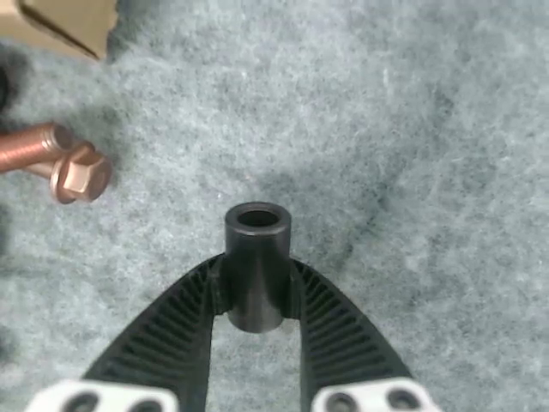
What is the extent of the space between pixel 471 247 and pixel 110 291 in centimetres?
12.7

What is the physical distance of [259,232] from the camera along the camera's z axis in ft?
0.341

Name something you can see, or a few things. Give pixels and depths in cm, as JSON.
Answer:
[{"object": "upright black sleeve", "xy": [256, 258], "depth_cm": 10.7}]

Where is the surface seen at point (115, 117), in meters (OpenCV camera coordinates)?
(-0.055, -0.029, 0.128)

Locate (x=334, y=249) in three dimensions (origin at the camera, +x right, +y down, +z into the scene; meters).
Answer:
(0.018, 0.015, 0.135)

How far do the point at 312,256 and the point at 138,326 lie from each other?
63 mm

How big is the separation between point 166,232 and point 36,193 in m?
0.044

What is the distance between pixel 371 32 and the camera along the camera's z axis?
0.421 ft

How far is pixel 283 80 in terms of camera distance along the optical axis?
0.423 feet

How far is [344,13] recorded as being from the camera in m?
0.127

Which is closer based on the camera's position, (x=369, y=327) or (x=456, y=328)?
(x=369, y=327)

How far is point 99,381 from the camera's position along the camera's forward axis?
7.6 cm

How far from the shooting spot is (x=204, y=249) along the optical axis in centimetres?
13.3

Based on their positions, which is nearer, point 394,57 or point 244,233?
point 244,233

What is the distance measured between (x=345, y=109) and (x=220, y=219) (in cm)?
5.6

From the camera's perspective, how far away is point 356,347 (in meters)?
0.090

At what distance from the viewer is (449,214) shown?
5.34 inches
